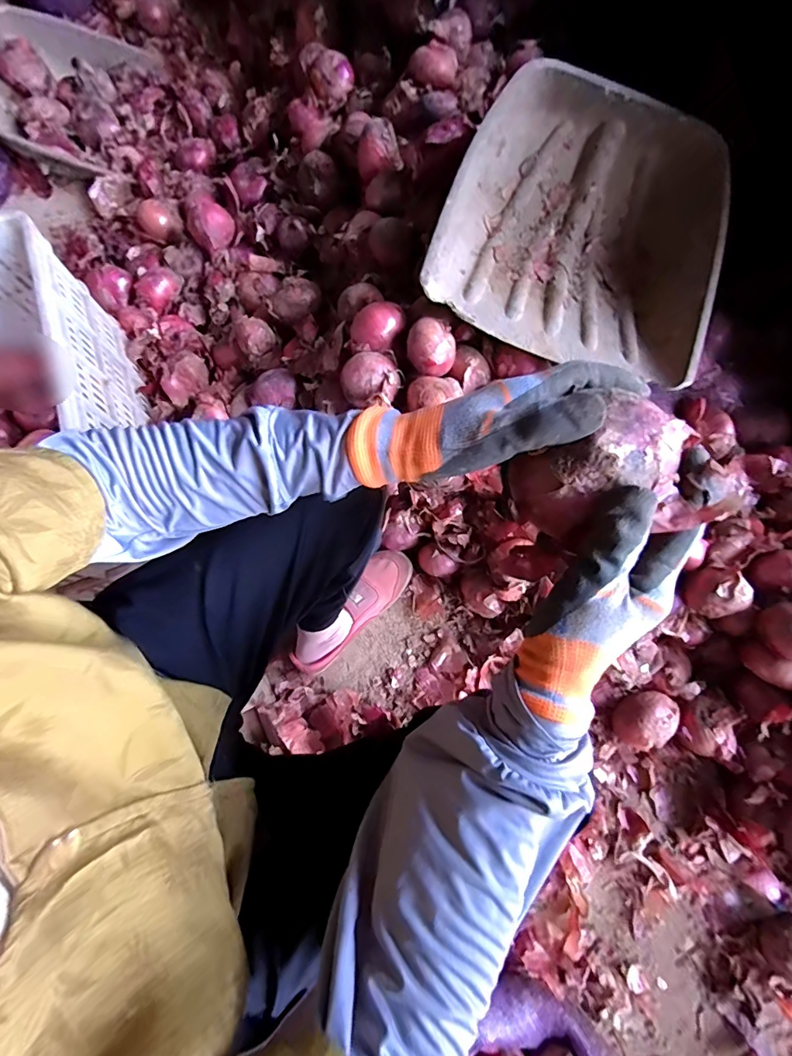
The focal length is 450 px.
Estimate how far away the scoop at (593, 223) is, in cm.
64.8
